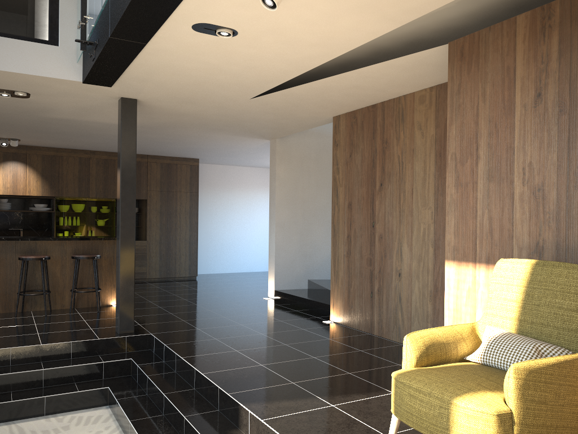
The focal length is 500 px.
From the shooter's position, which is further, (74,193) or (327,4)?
(74,193)

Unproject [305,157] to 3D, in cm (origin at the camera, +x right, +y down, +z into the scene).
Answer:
(28, -113, 860)

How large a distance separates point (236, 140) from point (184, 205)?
302 centimetres

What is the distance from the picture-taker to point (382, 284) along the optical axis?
5.70m

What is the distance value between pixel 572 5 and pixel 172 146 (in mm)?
7548

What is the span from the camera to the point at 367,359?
4792 mm

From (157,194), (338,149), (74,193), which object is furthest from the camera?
(157,194)

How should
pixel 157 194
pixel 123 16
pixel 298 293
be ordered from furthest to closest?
pixel 157 194 → pixel 298 293 → pixel 123 16

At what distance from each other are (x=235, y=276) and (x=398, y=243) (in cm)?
683

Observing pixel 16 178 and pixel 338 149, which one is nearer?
pixel 338 149

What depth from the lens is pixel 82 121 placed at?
7159 millimetres

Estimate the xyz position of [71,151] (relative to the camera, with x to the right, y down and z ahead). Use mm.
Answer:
(-4317, -1441, 9929)

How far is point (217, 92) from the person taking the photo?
545 cm

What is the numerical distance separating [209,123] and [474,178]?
4475 mm

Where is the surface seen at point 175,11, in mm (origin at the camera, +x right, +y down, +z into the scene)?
(-755, -1414, 3338)

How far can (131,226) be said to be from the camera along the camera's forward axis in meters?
5.75

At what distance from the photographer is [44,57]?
16.1 feet

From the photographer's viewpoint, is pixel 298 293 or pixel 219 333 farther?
pixel 298 293

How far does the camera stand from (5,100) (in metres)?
5.94

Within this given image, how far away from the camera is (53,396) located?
186 inches

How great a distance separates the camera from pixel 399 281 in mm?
5458

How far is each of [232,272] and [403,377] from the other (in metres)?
10.2

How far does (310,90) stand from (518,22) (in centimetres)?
236
